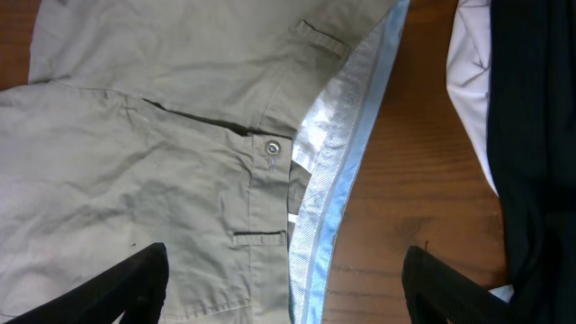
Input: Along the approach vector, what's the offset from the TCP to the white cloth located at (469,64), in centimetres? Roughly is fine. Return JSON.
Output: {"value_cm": 20}
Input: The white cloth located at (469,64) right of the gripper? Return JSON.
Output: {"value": true}
